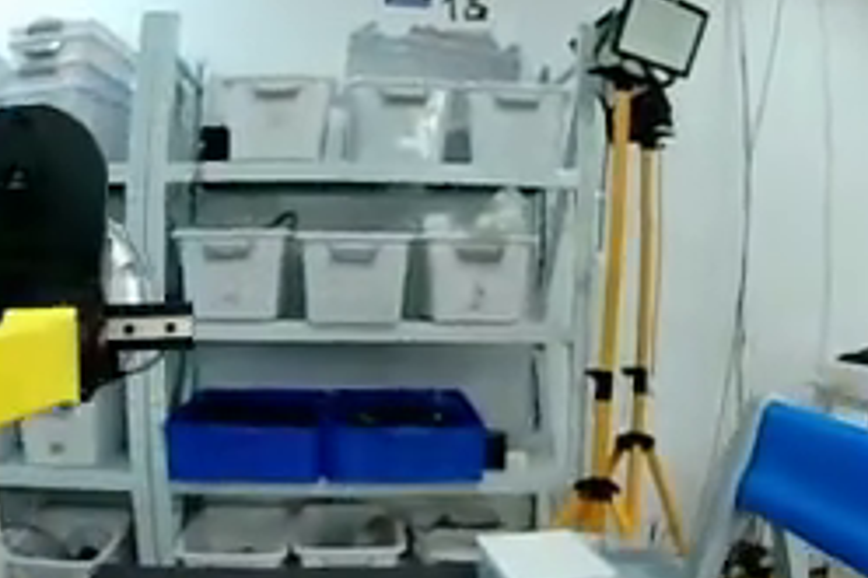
How wide must the gripper open to fit around the white box at column 355, row 271 in m? -> About 0.25 m.
Estimate depth: the white box at column 355, row 271. In m, please. -> About 1.82 m.
